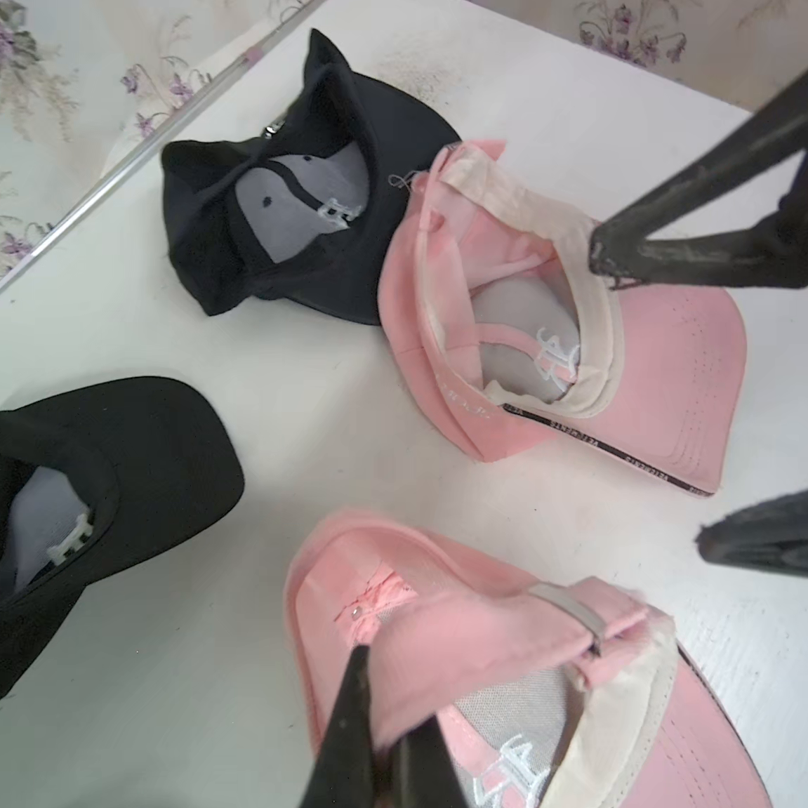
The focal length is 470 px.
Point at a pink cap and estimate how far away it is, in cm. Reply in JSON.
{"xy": [653, 378], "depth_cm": 33.0}
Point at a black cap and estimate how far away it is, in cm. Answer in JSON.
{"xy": [283, 220], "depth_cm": 39.4}
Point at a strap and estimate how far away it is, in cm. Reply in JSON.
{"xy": [428, 662], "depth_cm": 7.7}
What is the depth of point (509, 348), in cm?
32.0
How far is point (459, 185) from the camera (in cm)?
36.6
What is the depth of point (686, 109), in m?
0.424
